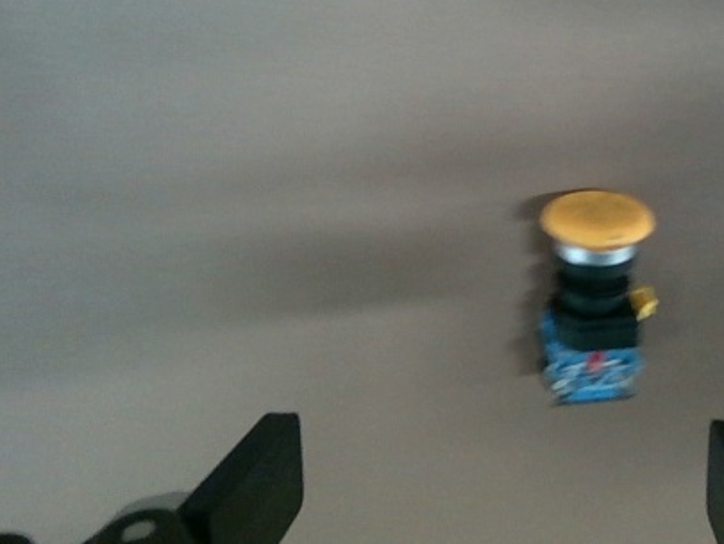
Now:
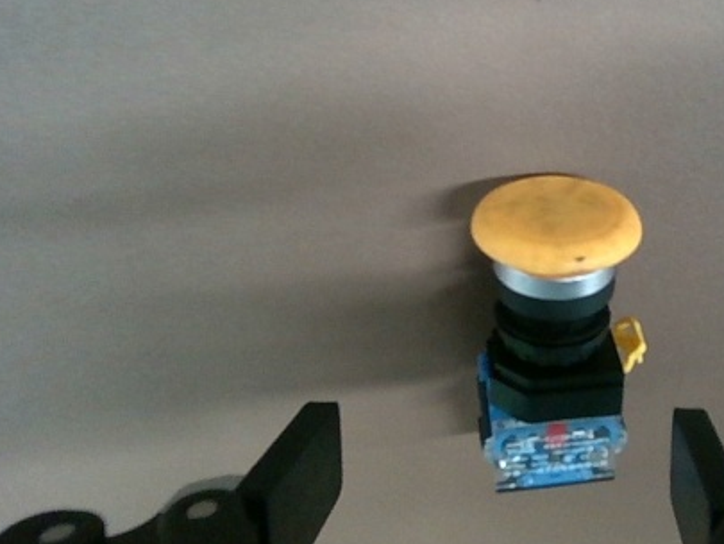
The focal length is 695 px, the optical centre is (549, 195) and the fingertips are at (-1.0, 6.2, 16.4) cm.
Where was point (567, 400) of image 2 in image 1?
[603, 335]
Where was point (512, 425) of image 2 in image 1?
[565, 354]
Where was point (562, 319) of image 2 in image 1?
[600, 279]
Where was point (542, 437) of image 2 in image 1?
[585, 364]
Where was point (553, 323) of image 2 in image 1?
[594, 281]
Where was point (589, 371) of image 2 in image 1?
[616, 316]
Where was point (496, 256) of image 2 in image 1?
[557, 238]
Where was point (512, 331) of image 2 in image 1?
[568, 287]
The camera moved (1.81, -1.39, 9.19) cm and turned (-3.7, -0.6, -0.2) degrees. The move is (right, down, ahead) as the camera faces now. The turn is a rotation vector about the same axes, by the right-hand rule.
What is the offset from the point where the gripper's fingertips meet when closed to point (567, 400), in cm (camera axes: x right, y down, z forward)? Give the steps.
Match in image 1: (603, 335)
Lens distortion: small
With the camera's turn undone = (603, 335) rotated by (3.7, 0.6, 0.2) degrees = (609, 289)
Parallax in y = 289 - 400 = -111 px
Pixels from centre = 289 - 195 = 94 px
Depth = (focal length * move down - pixels from centre * move ahead) / parallax = (695 * (-1.39) - 94 * 9.19) / (-111) = (-966.05 - 863.86) / (-111) = -1829.91 / (-111) = 16.5 cm
Right of the camera = (x - centre x) * depth / focal length = (567 - 549) * 16.5 / 695 = 0.4 cm
Down from the camera = (y - centre y) * depth / focal length = (400 - 195) * 16.5 / 695 = 4.9 cm
Offset = (right, down, depth) - fingertips = (0.4, 4.9, 16.5) - (-1.0, 6.2, 16.4) = (1.4, -1.3, 0.1) cm
If I closed now, would that point be between the fingertips? maybe
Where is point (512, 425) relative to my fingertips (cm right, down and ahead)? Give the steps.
Match in image 1: (565, 354)
Lens distortion: small
With the camera's turn undone = (565, 354) rotated by (3.7, 0.6, 0.2) degrees = (572, 307)
Parallax in y = 307 - 425 = -118 px
Pixels from centre = 307 - 195 = 112 px
Depth = (focal length * move down - pixels from centre * move ahead) / parallax = (695 * (-1.39) - 112 * 9.19) / (-118) = (-966.05 - 1029.28) / (-118) = -1995.33 / (-118) = 16.9 cm
Right of the camera = (x - centre x) * depth / focal length = (512 - 549) * 16.9 / 695 = -0.9 cm
Down from the camera = (y - centre y) * depth / focal length = (425 - 195) * 16.9 / 695 = 5.6 cm
Offset = (right, down, depth) - fingertips = (-0.9, 5.6, 16.9) - (-1.0, 6.2, 16.4) = (0.1, -0.6, 0.5) cm
If I closed now, would that point be between the fingertips? maybe
